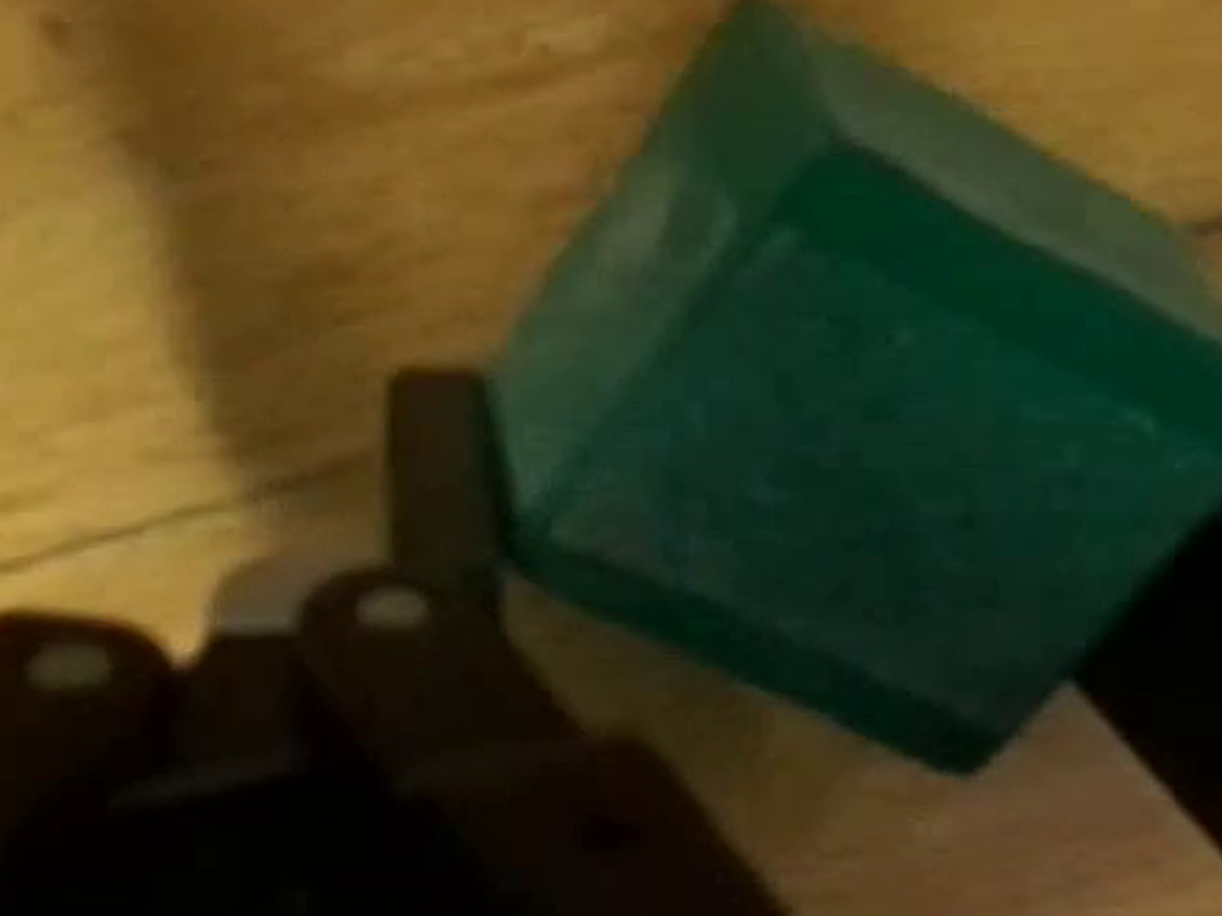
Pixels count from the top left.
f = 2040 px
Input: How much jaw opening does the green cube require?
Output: 5.1 cm
